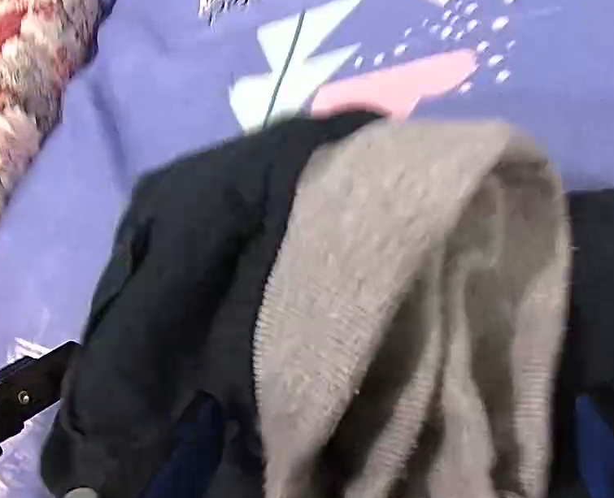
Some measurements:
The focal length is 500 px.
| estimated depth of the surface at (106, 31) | 57.9 centimetres |
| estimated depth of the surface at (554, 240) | 9.7 centimetres |
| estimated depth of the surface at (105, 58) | 52.1 centimetres |
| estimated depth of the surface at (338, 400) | 8.9 centimetres |
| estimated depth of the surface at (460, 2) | 23.8 centimetres |
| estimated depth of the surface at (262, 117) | 29.1 centimetres |
